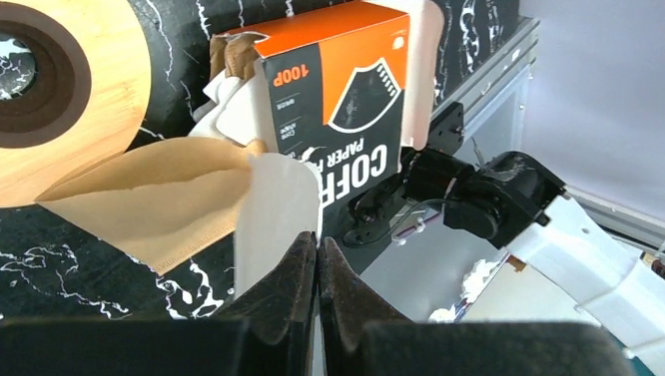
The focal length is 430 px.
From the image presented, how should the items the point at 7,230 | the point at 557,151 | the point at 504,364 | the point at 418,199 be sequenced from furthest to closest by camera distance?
the point at 557,151 → the point at 418,199 → the point at 7,230 → the point at 504,364

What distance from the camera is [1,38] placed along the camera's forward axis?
18.9cm

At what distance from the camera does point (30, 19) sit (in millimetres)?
173

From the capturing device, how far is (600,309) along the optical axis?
1.270ft

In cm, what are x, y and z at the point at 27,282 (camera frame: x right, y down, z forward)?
(-17.4, 5.4, 23.9)

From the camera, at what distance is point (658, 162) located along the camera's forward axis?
604 mm

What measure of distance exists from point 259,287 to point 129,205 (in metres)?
0.161

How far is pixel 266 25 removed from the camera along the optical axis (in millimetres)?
270

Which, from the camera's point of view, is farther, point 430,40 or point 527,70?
point 527,70

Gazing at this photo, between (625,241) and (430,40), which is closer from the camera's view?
(430,40)

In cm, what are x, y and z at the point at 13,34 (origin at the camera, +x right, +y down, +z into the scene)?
(-14.2, -6.8, 18.7)

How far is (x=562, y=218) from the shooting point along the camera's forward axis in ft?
1.291

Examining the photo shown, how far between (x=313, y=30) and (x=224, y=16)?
5.5 centimetres

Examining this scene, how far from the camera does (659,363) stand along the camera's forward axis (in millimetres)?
366

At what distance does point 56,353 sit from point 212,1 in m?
0.259

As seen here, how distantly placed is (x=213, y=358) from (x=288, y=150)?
23.9cm

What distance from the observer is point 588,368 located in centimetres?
3.2

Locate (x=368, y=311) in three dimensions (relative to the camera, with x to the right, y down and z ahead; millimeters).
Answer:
(7, 24, 82)

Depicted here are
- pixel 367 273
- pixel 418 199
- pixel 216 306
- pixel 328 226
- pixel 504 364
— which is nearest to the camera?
pixel 504 364

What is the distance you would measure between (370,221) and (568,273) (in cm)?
19.4

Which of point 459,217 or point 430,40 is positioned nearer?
point 430,40

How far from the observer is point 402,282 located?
2.045 feet

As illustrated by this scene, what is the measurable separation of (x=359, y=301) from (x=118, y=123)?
18.2cm
